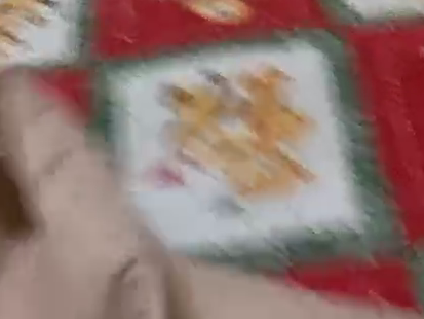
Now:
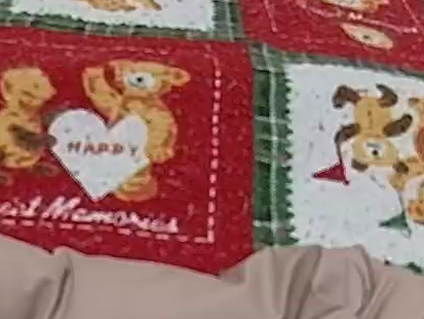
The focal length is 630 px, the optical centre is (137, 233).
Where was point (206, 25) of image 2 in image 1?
[65, 52]
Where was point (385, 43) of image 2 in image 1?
[236, 12]
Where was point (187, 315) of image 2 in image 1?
out of view
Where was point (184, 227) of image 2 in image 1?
hidden
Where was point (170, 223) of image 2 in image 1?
hidden
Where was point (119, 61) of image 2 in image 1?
out of view
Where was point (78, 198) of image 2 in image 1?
out of view
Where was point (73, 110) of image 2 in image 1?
out of view
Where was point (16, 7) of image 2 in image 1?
out of view
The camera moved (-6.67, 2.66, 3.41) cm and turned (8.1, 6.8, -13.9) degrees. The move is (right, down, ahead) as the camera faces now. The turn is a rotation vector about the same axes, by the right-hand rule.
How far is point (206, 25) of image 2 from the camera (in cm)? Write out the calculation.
In image 1: (65, 52)
Lens distortion: too large to triangulate
Depth by eye ≈ 20.7 cm
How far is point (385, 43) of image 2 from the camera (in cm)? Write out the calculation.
In image 1: (236, 12)
Lens distortion: too large to triangulate
Depth by eye ≈ 21.7 cm
